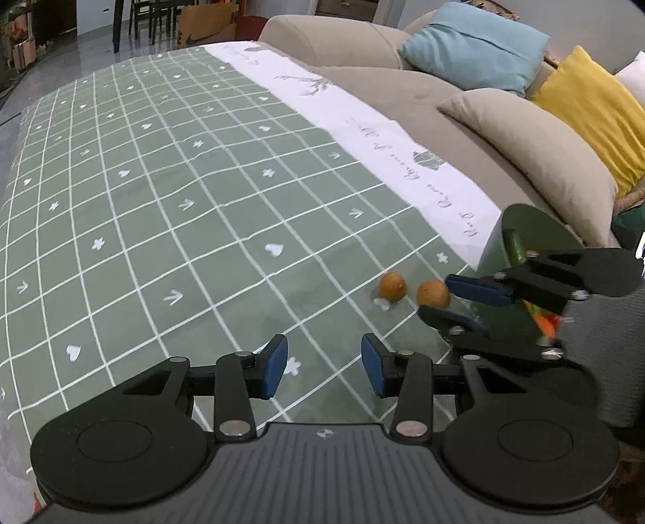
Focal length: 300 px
I'm curious how wide the small round tan fruit located at (393,288) is. [inches] Tell me briefly.
1.0in wide.
Need depth of the small round tan fruit located at (393,288) from the camera. [inches] Tell me briefly.
About 9.6in.
